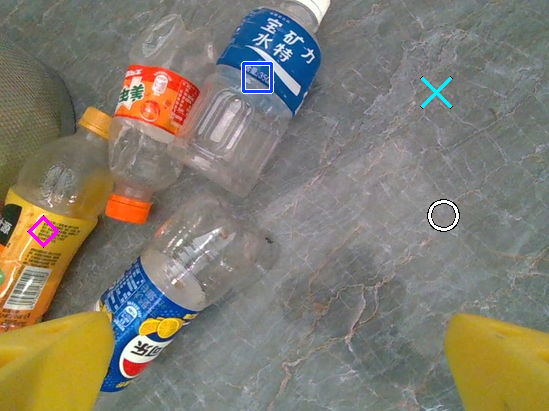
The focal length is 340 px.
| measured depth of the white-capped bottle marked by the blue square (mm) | 216 |
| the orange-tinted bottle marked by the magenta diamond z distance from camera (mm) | 237 |
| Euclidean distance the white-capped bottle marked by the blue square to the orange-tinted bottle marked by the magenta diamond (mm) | 186 |
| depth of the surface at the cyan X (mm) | 248 |
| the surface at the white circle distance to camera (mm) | 232 |
